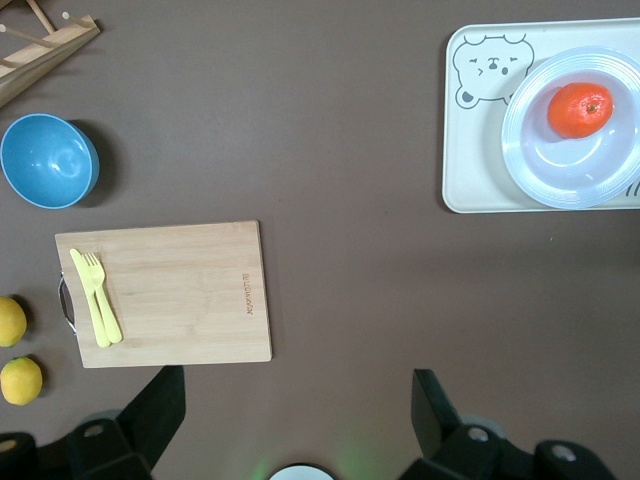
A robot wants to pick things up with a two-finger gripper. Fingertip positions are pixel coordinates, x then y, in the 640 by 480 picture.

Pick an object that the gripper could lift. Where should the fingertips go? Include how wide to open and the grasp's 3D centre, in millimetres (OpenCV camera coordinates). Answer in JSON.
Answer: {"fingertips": [[575, 78], [580, 144]], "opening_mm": 90, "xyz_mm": [358, -186, 540]}

